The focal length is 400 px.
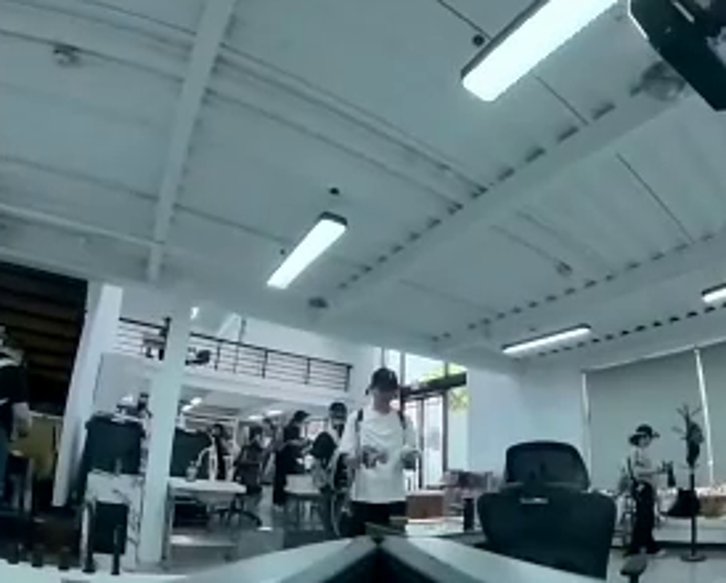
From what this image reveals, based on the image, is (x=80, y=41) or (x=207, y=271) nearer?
(x=80, y=41)

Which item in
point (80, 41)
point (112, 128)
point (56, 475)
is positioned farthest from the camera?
point (56, 475)

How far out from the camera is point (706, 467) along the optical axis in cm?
377.4

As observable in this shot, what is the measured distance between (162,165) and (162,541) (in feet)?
10.968

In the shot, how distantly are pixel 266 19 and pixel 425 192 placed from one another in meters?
1.529

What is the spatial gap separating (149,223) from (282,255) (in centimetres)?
123.0

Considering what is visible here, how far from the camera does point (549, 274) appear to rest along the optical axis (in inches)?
148.10

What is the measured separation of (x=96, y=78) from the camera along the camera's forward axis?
6.441ft

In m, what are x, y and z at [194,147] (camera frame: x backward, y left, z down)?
(-2.528, 1.104, -0.970)

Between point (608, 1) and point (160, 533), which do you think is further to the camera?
point (160, 533)

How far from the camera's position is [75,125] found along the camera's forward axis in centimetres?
226.6

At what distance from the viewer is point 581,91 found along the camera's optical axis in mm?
1912

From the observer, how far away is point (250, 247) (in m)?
3.689

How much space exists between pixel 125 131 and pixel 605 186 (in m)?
3.223

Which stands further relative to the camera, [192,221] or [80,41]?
[192,221]

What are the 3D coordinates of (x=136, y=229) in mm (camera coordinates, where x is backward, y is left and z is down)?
(-3426, 2055, -605)

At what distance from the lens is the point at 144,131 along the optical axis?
2.369 m

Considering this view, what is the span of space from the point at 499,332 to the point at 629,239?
6.769ft

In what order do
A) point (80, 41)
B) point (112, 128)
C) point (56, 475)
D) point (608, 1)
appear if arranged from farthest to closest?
point (56, 475) > point (112, 128) > point (80, 41) > point (608, 1)

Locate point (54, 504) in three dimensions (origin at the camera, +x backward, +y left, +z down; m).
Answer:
(-3.008, 3.039, 1.964)

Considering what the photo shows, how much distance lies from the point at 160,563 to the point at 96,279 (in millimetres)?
2887

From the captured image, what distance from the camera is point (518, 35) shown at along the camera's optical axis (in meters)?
1.370

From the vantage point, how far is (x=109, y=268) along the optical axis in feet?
12.356
